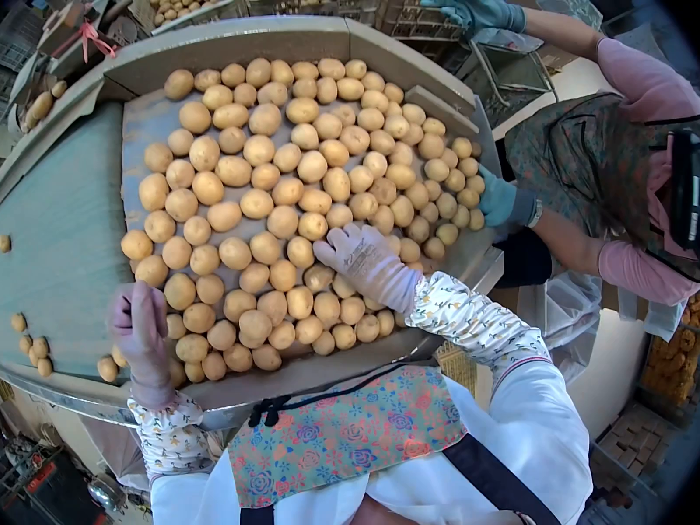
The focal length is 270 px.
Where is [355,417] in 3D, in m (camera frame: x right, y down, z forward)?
(0.007, 0.152, 0.235)

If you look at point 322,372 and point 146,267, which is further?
point 322,372

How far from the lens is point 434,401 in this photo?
237 mm

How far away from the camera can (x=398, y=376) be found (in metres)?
0.287

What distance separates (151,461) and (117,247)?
1.011 ft

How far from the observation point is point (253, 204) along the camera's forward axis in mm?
347

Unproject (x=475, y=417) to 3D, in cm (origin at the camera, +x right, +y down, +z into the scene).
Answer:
(12.8, 15.4, 21.7)

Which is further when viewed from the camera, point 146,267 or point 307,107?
point 307,107

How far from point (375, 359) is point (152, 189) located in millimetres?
421

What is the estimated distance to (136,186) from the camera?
31.9 cm

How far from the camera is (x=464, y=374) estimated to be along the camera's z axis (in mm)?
1215

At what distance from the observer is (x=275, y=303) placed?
38.3 cm

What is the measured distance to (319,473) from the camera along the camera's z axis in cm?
17.9

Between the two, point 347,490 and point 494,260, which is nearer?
point 347,490

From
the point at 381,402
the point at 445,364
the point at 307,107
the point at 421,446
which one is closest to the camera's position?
the point at 421,446

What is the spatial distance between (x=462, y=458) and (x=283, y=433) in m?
0.172

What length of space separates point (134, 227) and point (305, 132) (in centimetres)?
30.8

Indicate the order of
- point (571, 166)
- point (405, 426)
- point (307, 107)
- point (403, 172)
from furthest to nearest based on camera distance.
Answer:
point (571, 166) > point (403, 172) > point (307, 107) > point (405, 426)

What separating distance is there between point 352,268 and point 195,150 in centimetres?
27.8

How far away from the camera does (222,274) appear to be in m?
0.380

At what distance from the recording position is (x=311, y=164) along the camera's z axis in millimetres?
378

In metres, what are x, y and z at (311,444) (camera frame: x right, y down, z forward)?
(-0.034, 0.170, 0.211)

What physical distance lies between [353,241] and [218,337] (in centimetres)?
24.1
